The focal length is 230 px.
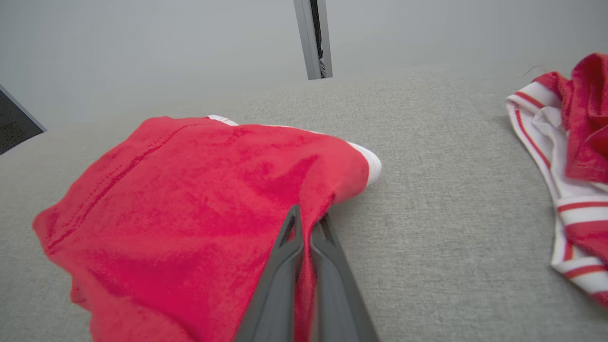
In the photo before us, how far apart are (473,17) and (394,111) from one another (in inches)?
18.55

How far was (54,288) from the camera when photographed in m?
0.16

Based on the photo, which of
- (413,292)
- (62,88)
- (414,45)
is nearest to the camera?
(413,292)

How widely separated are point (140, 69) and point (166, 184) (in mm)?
704

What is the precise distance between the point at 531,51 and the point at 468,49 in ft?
0.45

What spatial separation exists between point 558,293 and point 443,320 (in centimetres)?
5.6

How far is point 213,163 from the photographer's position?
5.56 inches

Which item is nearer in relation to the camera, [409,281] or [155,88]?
[409,281]

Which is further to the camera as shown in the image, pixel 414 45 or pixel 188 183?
pixel 414 45

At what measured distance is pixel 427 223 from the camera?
0.14m

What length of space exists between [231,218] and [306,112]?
0.18 metres

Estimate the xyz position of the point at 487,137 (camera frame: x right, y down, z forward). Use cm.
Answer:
(14.1, -3.8, 17.7)

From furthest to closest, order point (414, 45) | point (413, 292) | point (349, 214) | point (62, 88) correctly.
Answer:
1. point (62, 88)
2. point (414, 45)
3. point (349, 214)
4. point (413, 292)

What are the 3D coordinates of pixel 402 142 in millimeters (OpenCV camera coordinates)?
(80, -37, 192)

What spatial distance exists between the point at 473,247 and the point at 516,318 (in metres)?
0.04

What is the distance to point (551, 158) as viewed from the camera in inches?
5.77

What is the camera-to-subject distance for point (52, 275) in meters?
0.17

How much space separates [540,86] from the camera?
0.533 ft

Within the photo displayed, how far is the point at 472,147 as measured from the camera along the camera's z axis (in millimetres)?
173

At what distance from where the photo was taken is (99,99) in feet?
2.35

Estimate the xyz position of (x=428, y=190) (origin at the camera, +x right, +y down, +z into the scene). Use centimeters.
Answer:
(8.3, 0.2, 15.5)

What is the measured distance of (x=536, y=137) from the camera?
161mm

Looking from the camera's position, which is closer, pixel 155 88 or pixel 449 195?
pixel 449 195
